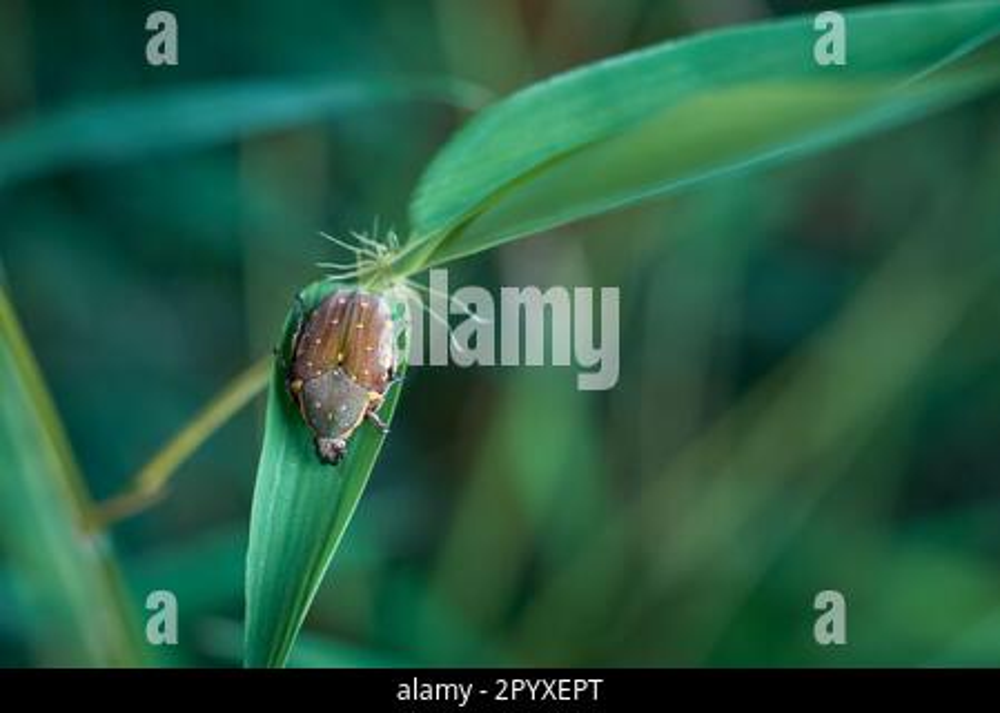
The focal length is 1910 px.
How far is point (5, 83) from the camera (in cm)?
33.1
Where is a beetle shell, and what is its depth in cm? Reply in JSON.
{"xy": [341, 366], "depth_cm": 22.1}
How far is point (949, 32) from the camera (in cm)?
21.2
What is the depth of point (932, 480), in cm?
32.9
